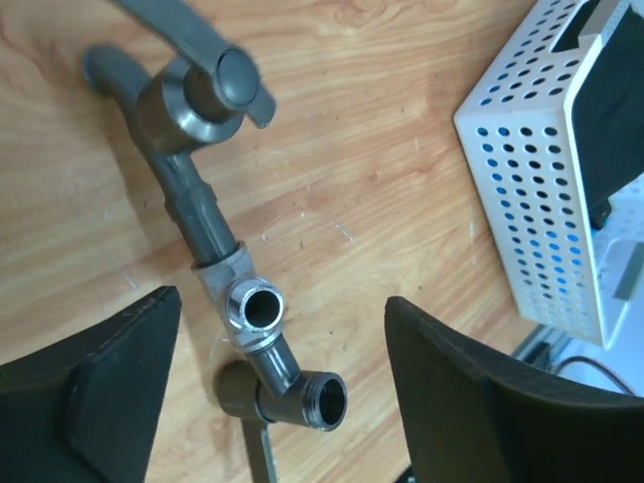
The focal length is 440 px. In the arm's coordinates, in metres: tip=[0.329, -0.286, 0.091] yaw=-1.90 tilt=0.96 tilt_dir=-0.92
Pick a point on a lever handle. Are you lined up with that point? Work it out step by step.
Lever handle: pixel (178, 25)
Spot straight below the gripper: (241, 286)
Gap right in the picture: about -0.039 m
Gap up in the picture: about 0.080 m
Picture right, in the arm's axes = (cos(yaw), sin(yaw)) = (cos(-1.90), sin(-1.90)) = (-0.323, -0.946)
Picture up, in the arm's axes = (-sin(yaw), cos(yaw)) = (0.946, -0.323)
Move = gap right * picture right + gap up * picture up = -0.039 * (-0.323, -0.946) + 0.080 * (0.946, -0.323) = (0.088, 0.011) m
New position = tip + move = (0.329, -0.286) + (0.088, 0.011) = (0.417, -0.275) m
Length of the move = sqrt(0.088^2 + 0.011^2) = 0.089 m
Lined up (within 0.02 m)? 0.089 >= 0.02, so no
